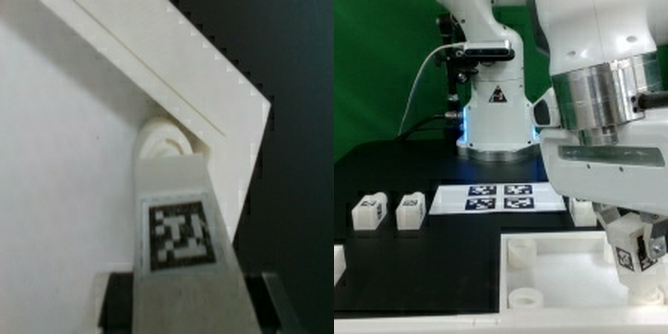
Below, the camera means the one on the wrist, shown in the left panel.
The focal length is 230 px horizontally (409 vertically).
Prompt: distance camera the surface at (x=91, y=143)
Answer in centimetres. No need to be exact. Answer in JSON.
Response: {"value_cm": 14}

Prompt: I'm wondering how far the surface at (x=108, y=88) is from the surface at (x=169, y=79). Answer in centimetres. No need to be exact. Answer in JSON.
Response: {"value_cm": 4}

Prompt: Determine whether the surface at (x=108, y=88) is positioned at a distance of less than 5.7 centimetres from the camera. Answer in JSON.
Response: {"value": false}

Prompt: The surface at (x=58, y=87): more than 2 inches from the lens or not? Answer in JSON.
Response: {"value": true}

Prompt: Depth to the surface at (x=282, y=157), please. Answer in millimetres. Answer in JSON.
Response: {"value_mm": 171}

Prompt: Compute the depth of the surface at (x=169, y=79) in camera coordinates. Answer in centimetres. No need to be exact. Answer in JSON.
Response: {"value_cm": 12}

